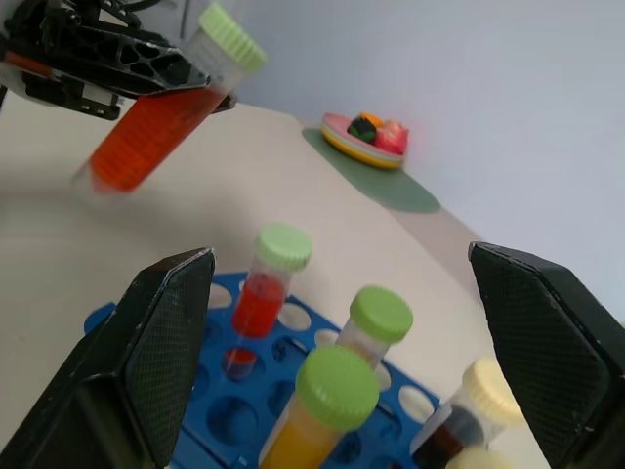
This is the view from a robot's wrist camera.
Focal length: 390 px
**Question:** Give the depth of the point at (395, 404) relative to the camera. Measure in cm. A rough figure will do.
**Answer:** 25 centimeters

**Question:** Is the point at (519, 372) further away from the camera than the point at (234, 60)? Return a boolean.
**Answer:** false

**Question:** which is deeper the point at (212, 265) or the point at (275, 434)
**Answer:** the point at (275, 434)

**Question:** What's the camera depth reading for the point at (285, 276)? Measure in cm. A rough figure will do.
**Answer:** 22 centimeters

